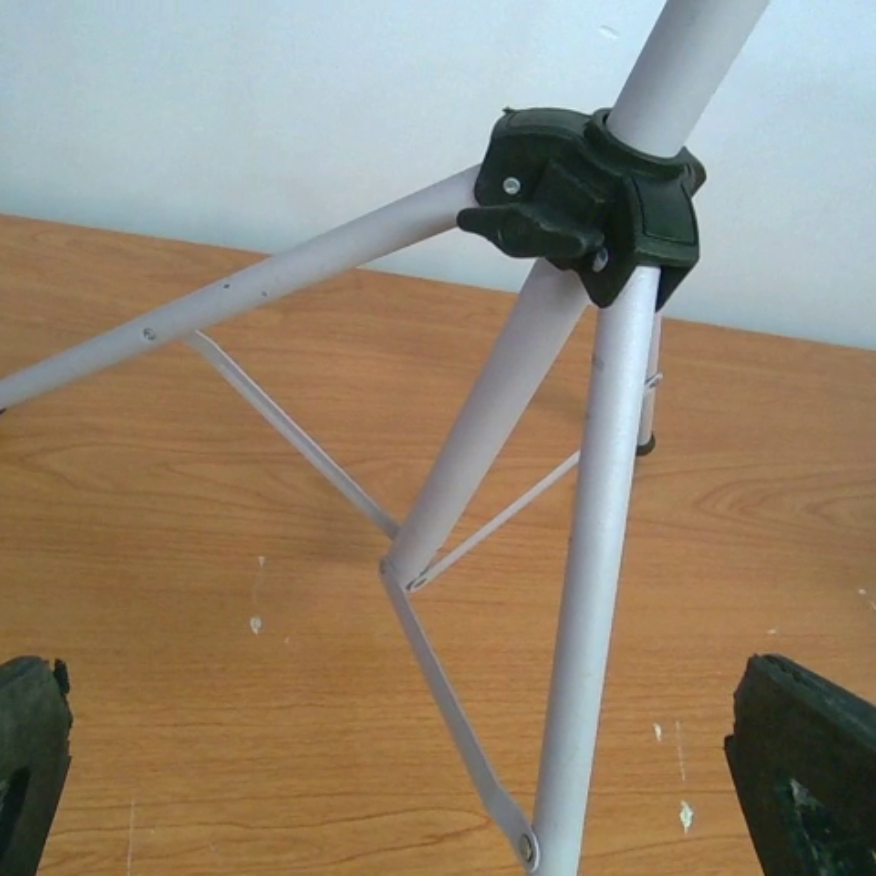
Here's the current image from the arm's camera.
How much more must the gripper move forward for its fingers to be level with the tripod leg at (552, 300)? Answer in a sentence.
The along-axis distance from the fingertips to the tripod leg at (552, 300) works out to 12.1 cm.
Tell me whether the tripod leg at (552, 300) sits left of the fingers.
no
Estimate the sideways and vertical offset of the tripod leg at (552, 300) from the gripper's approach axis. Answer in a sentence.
To center the tripod leg at (552, 300) on the tool axis, the gripper moves 4.2 cm right and 2.5 cm up.
